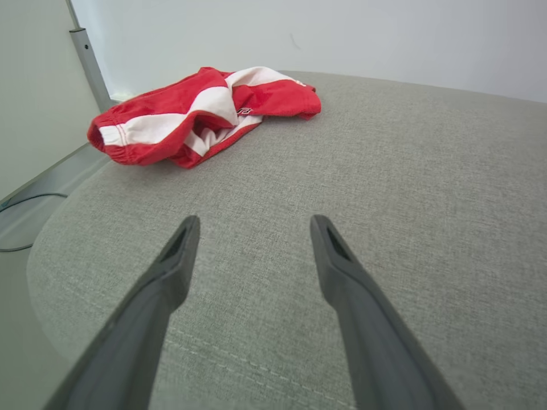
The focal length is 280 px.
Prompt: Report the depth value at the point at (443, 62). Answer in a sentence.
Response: The scene depth at the point at (443, 62) is 21.5 in.

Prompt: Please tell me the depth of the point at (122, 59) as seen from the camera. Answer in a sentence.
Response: Relative to the camera, the point at (122, 59) sits at a depth of 30.3 in.

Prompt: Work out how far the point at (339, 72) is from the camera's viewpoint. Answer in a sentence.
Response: The z-distance from the camera to the point at (339, 72) is 24.2 in.

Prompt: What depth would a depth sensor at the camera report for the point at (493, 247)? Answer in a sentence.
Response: The z-distance from the camera to the point at (493, 247) is 7.3 in.

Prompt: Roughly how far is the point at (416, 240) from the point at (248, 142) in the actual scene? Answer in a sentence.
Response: The estimated distance from the point at (248, 142) to the point at (416, 240) is 6.6 in.

